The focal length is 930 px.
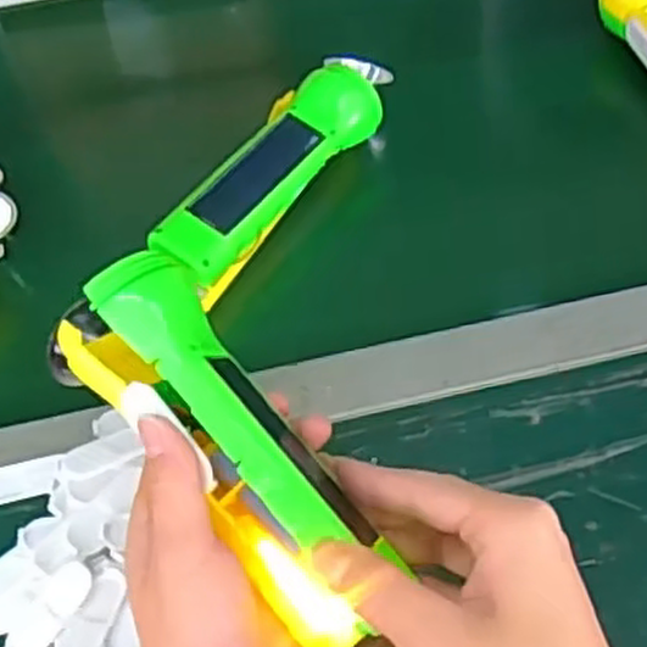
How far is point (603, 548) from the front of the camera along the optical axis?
1.314 feet

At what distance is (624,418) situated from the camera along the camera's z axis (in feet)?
1.430

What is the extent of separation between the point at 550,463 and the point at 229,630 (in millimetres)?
184

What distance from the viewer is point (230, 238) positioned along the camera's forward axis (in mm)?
503

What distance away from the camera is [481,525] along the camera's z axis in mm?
304

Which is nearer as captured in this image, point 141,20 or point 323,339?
point 323,339

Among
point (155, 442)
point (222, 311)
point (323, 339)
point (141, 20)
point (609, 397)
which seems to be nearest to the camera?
point (155, 442)

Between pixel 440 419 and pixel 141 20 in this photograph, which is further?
pixel 141 20

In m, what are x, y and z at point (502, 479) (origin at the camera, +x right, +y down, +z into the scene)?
(0.084, 0.073, 0.426)

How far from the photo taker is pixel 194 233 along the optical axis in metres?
0.501

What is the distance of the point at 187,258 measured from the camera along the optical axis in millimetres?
495

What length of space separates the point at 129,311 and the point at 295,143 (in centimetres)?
23.5

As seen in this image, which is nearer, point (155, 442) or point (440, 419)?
point (155, 442)

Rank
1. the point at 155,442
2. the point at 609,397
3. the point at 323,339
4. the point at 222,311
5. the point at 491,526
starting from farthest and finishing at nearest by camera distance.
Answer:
1. the point at 323,339
2. the point at 222,311
3. the point at 609,397
4. the point at 155,442
5. the point at 491,526

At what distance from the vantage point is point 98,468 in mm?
437

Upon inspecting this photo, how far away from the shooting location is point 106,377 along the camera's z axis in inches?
14.28

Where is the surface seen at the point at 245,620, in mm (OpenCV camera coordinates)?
(-27, 104, 320)

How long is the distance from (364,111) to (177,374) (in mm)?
277

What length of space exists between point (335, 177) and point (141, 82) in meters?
0.310

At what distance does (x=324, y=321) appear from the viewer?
606 millimetres

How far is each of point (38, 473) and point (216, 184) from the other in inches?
7.24

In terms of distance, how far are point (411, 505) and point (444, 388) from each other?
5.58 inches

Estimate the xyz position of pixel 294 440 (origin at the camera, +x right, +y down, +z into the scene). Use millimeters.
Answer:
(-11, 45, 359)
